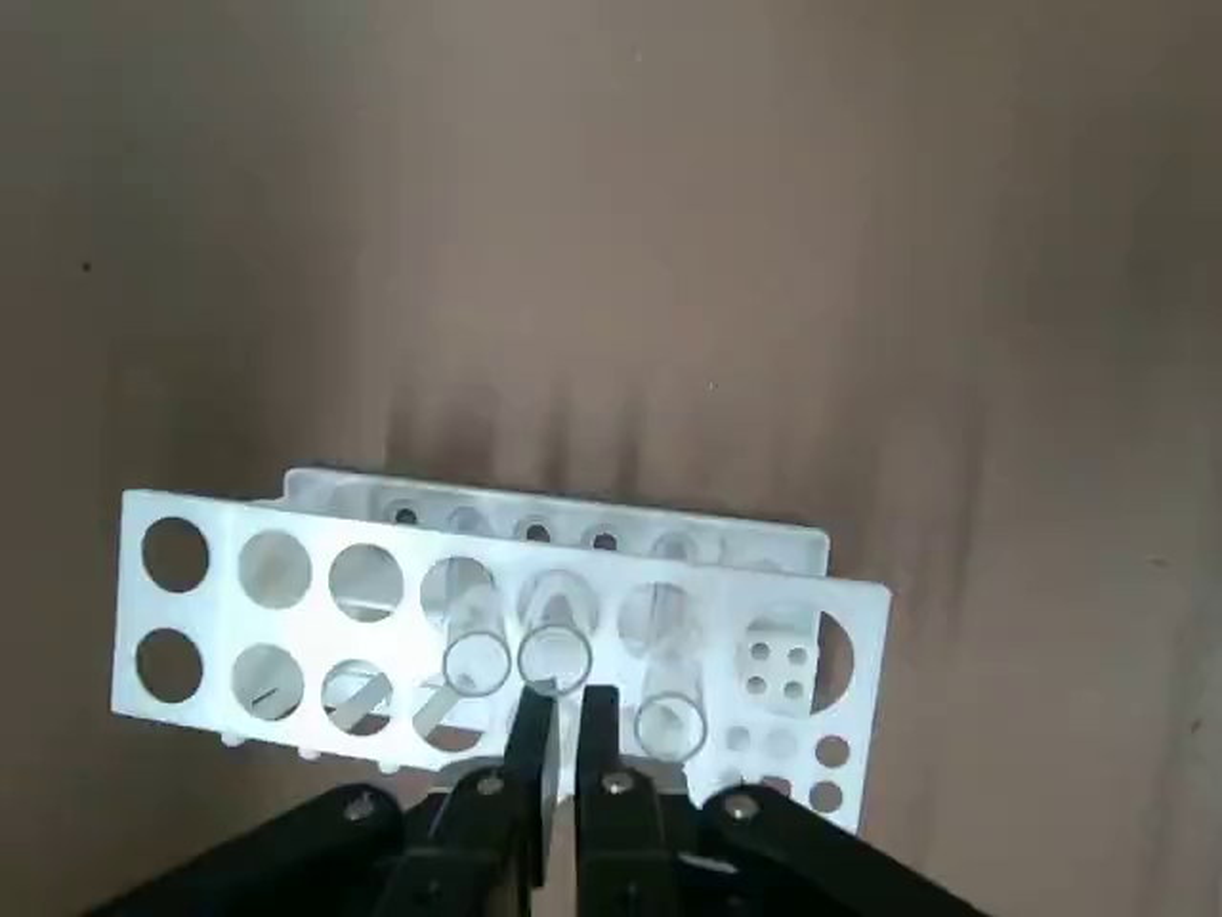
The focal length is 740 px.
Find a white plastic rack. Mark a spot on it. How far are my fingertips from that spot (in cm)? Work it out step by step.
Where the fingertips would meet: at (573, 721), depth ≈ 15.6 cm
White plastic rack: at (287, 572), depth ≈ 21.9 cm
Forward = object depth - fingertip depth = 21.9 - 15.6 = 6.3 cm
Right of the fingertips ≈ -8.8 cm
Down from the fingertips ≈ -2.2 cm
Distance = √(forward² + right² + down²) = √(6.3² + (-8.8)² + (-2.2)²) = 11.0 cm
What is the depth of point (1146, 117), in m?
0.265
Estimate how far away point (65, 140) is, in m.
0.313
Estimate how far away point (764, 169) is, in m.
0.281
